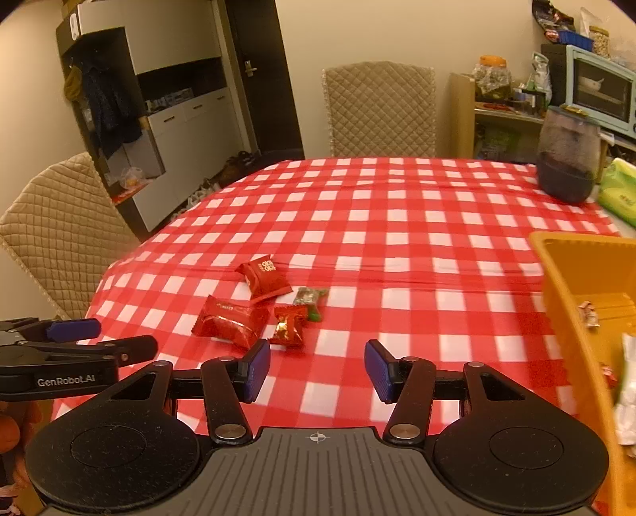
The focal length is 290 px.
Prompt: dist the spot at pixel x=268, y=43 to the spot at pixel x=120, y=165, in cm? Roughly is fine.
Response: 185 cm

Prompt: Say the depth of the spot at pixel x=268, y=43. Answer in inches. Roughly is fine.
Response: 90 in

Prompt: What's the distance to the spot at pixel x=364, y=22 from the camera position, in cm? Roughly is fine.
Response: 92 cm

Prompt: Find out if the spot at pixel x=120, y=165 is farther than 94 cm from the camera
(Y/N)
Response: Y

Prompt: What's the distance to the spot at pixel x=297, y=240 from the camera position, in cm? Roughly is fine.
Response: 39 cm

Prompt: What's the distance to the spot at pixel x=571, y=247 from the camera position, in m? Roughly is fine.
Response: 0.22 m

